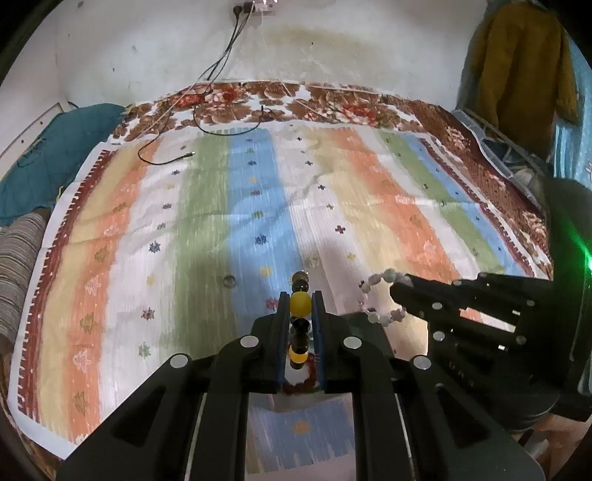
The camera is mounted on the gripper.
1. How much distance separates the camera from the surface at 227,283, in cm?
Somewhere near 32.0 cm.
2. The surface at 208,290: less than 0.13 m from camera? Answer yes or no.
no
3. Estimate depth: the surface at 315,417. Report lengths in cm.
About 21.3 cm.
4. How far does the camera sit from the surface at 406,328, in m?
That's 0.298 m.
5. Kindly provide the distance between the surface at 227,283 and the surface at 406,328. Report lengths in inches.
It's about 10.8 in.
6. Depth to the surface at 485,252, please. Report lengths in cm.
I'd estimate 42.7 cm.
